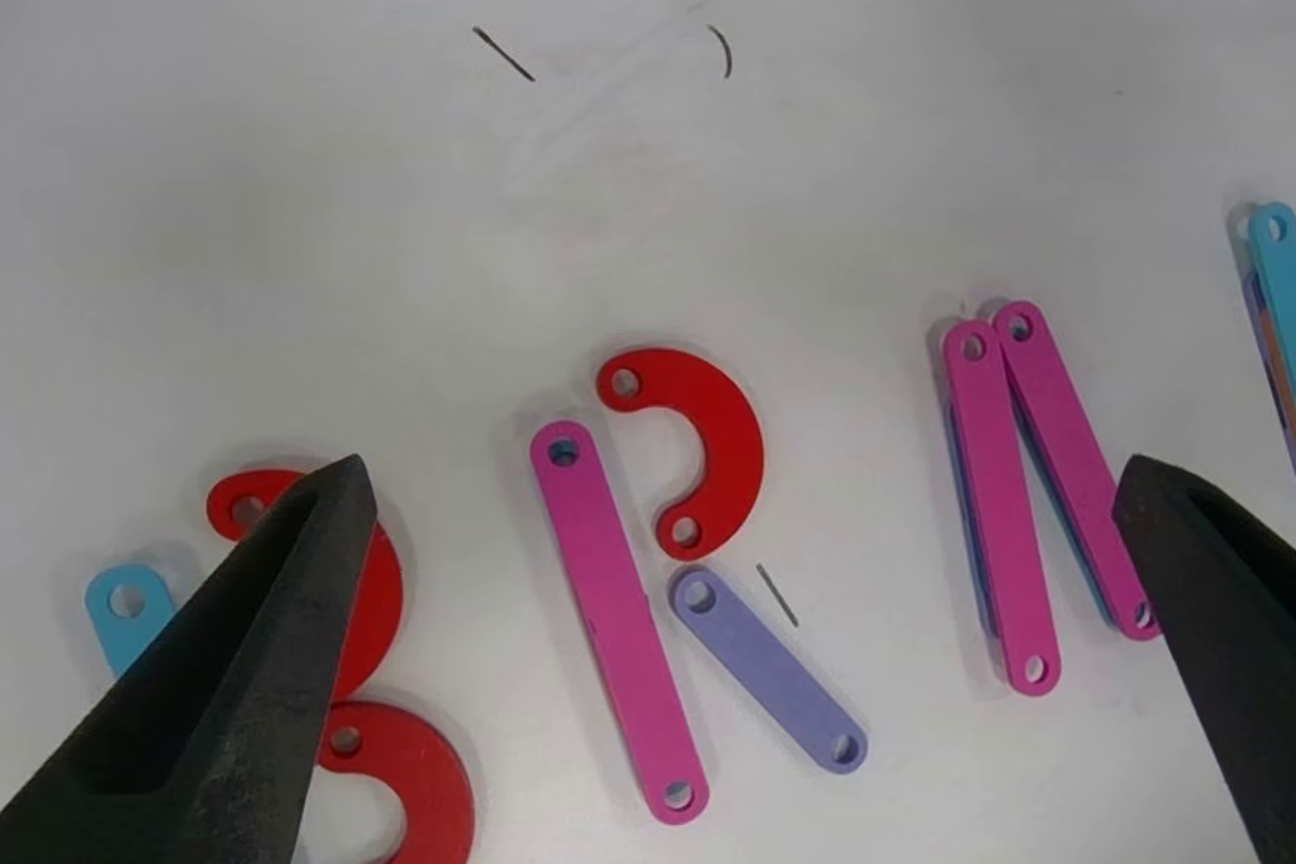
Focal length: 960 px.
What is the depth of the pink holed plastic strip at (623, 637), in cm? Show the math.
Actual size ≈ 13.1 cm
Endpoints: (553, 424), (683, 821)
Size in the image = √((683 - 553)² + (821 - 424)²) = 418 px
Distance from the camera = focal length × actual size / size in the image = 960 × 13.1 / 418 = 30.1 cm
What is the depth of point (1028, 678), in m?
0.333
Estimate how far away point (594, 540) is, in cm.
29.4
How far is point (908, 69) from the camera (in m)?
0.330
